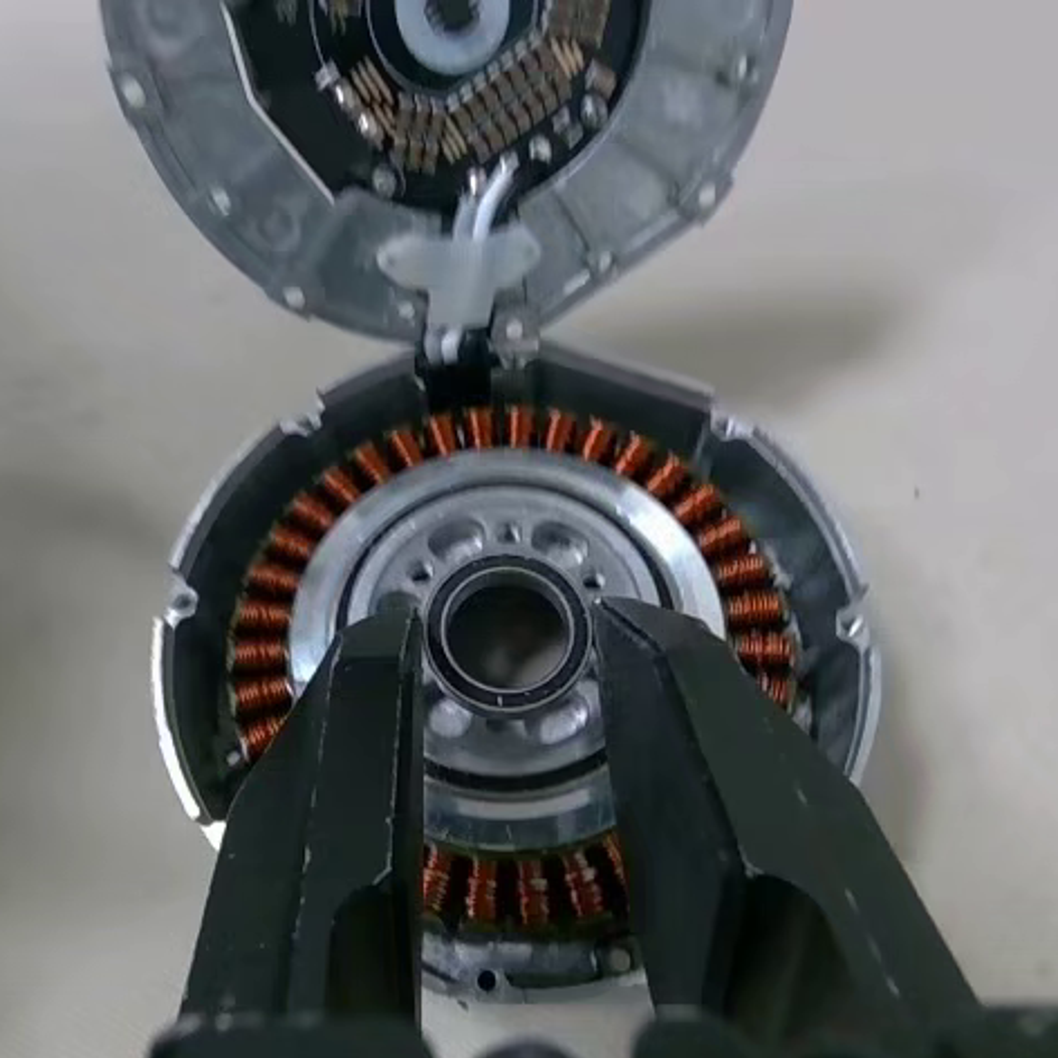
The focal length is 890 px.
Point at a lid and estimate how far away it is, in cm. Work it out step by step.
Location: (422, 169)
Edge pixels: (162, 174), (729, 174)
Span in pixels = 729 − 162 = 567 px
Physical span ≈ 8.0 cm
Distance from the camera = focal length × physical span ÷ span in pixels = 890 × 8.0 ÷ 567 = 12.6 cm
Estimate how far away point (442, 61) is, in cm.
12.1
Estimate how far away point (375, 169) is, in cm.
12.6
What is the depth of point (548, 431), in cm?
13.7
